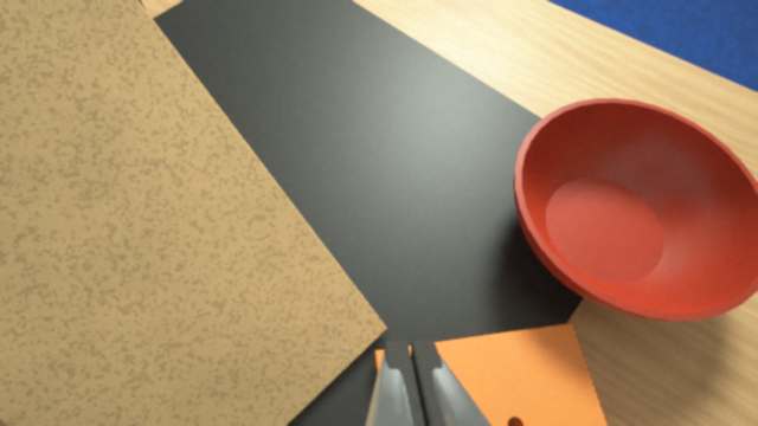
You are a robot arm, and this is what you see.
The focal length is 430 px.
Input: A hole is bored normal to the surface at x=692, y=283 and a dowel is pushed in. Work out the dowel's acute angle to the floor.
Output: 40°
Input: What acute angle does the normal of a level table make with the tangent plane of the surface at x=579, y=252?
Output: 90°
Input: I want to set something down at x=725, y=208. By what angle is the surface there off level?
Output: 65°
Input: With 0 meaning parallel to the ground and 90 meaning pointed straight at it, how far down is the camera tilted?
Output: 63°
